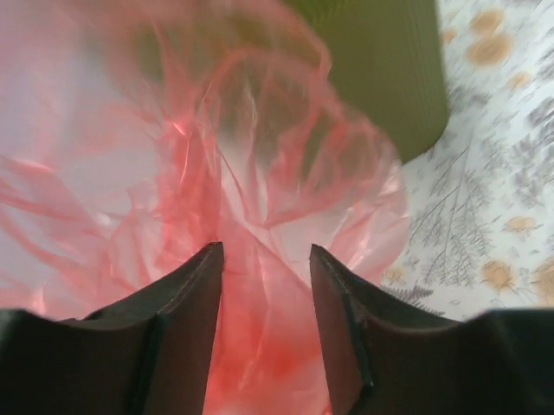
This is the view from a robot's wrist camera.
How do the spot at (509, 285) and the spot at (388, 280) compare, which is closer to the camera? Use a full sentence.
Looking at the spot at (509, 285) and the spot at (388, 280), the camera sits closer to the spot at (509, 285).
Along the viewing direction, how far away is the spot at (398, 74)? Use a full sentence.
Seen from the camera, the spot at (398, 74) lies at a depth of 9.9 in.
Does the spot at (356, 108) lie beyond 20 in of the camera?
Nope.
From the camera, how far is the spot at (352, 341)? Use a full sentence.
Looking through the camera, the spot at (352, 341) is about 3.0 in away.
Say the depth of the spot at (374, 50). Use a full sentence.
The spot at (374, 50) has a depth from the camera of 8.9 in.
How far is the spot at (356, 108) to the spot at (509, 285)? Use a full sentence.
Going straight from the spot at (356, 108) to the spot at (509, 285) covers 7.2 in.
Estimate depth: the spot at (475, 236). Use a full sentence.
The distance between the camera and the spot at (475, 236) comes out to 11.3 in.
